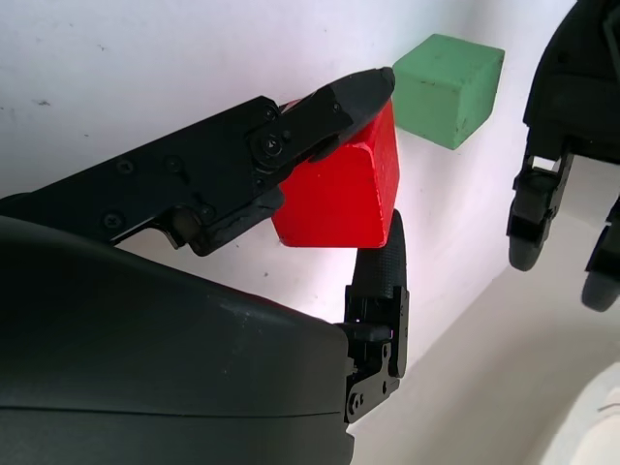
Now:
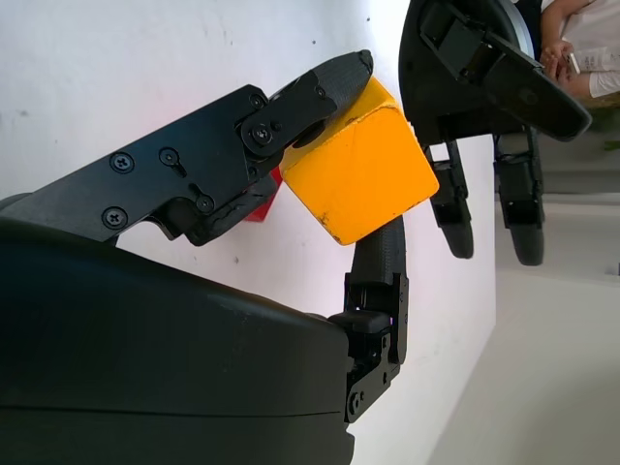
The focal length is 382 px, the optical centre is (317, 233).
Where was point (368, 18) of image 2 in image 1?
out of view
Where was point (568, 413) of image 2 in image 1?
[541, 350]
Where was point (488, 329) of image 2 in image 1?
[499, 267]
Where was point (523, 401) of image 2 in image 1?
[505, 331]
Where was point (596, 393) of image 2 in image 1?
[574, 340]
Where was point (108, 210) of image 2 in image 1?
on the gripper
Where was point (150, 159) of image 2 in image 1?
on the gripper
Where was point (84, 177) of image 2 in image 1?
on the gripper
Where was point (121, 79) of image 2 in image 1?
[174, 47]
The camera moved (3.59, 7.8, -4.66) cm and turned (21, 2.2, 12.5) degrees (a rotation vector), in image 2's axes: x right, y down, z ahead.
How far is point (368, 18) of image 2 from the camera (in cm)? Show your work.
Same point in image 1: out of view, so can't triangulate
Estimated depth ≈ 35.6 cm
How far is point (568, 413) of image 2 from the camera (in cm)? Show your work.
Same point in image 1: (541, 350)
Lens distortion: small
With the camera's turn undone = (541, 350) rotated by (-21, -2.2, -12.5) degrees = (598, 460)
Shift in y = 460 − 413 = 47 px
Pixels from centre = 460 − 233 = 227 px
Depth = (focal length × move down − pixels from centre × move ahead) ÷ shift = (382 × 7.8 − 227 × (-4.66)) ÷ 47 = (2979.6 − (-1057.82)) ÷ 47 = 4037.42 ÷ 47 = 85.9 cm
